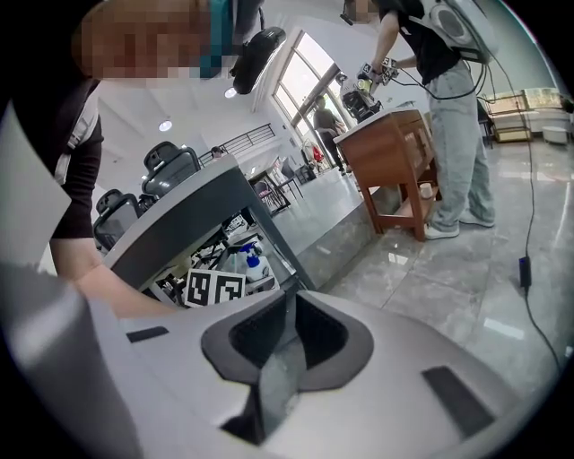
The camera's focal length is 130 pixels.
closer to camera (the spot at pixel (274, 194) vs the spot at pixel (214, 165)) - the spot at pixel (214, 165)
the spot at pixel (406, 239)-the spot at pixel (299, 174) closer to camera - the spot at pixel (406, 239)
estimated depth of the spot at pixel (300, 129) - 497.7 centimetres
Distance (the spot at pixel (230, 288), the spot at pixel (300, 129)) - 630.6 centimetres
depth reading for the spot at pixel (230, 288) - 20.2 centimetres
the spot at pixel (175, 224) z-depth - 22.0 centimetres
